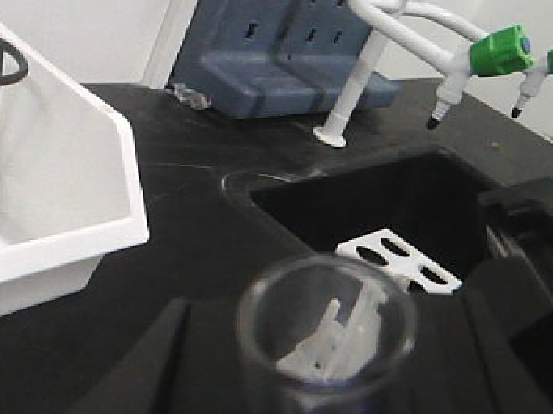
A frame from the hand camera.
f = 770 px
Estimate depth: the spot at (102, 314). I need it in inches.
roughly 20.2 in
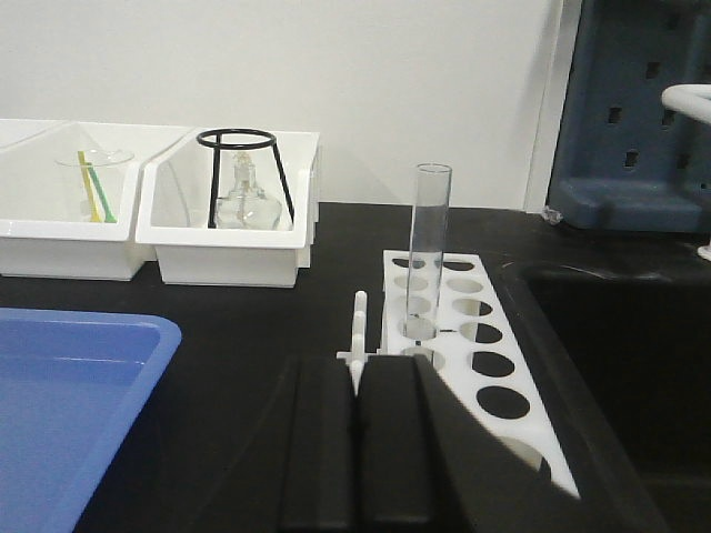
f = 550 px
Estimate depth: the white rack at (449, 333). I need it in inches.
roughly 11.9 in
